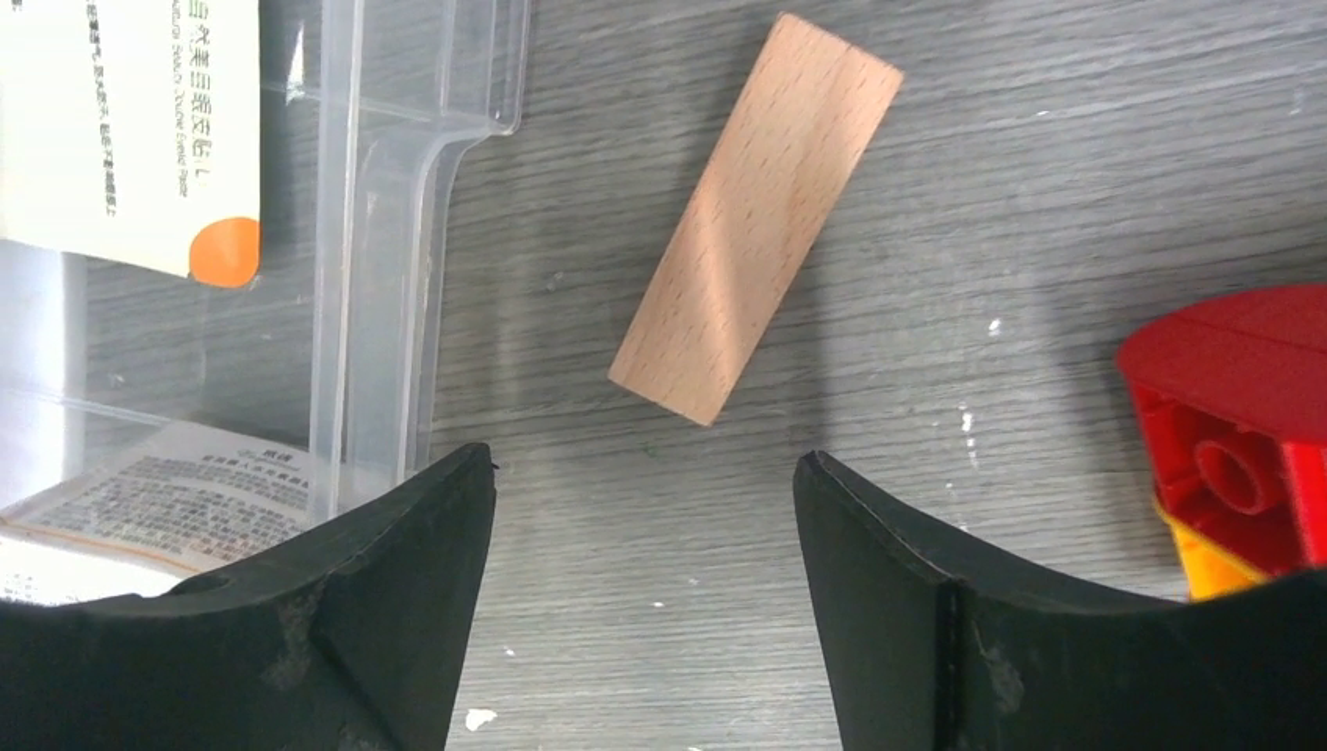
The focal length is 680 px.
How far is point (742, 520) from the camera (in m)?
0.16
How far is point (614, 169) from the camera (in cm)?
13.9
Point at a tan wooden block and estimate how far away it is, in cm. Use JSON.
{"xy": [817, 93], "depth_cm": 11.7}
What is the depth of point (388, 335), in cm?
15.5
